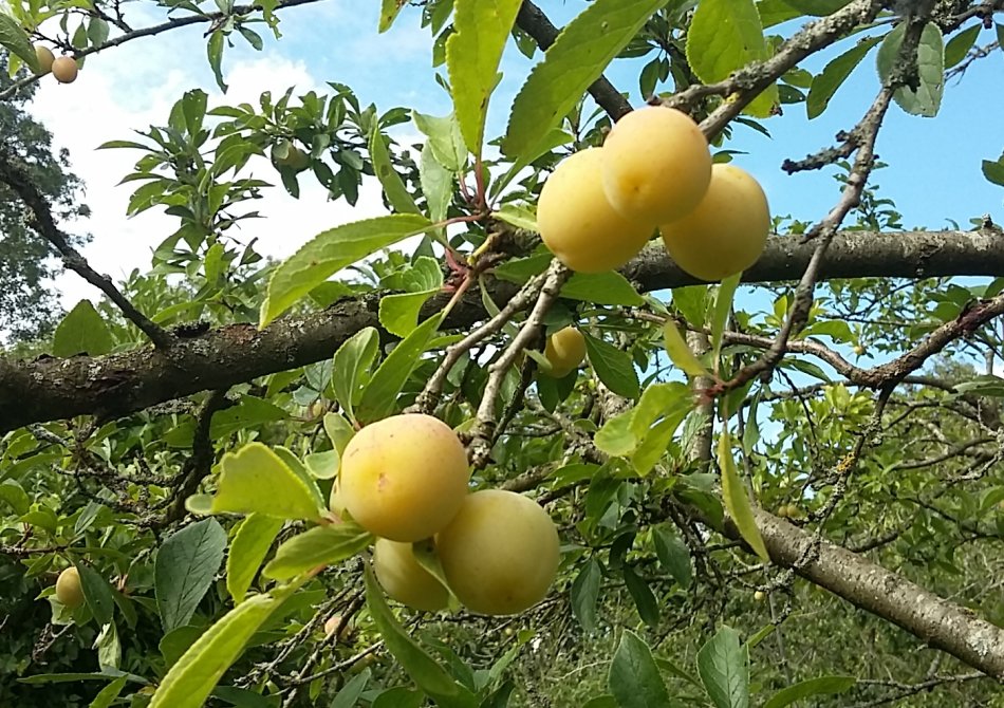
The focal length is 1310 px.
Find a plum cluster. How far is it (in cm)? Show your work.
Position in the image: (651, 200)
Opposite edges: (541, 191), (767, 210)
Apparent size = √((767 − 541)² + (210 − 191)²) = 227 px
Physical size ≈ 5.5 cm
Depth = focal length × physical size / apparent size = 1310 × 5.5 / 227 = 31.7 cm
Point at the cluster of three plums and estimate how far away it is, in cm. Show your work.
Position in the image: (443, 521)
Opposite edges: (348, 445), (540, 599)
Apparent size = √((540 − 348)² + (599 − 445)²) = 246 px
Physical size ≈ 5.9 cm
Depth = focal length × physical size / apparent size = 1310 × 5.9 / 246 = 31.4 cm
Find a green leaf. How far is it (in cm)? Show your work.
Position in the image: (334, 258)
Opposite edges: (262, 302), (421, 216)
Apparent size = √((421 − 262)² + (302 − 216)²) = 181 px
Physical size ≈ 4.7 cm
Depth = focal length × physical size / apparent size = 1310 × 4.7 / 181 = 34.0 cm
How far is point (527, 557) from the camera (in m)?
0.32
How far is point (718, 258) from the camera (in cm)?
31.8
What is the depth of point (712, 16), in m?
0.36
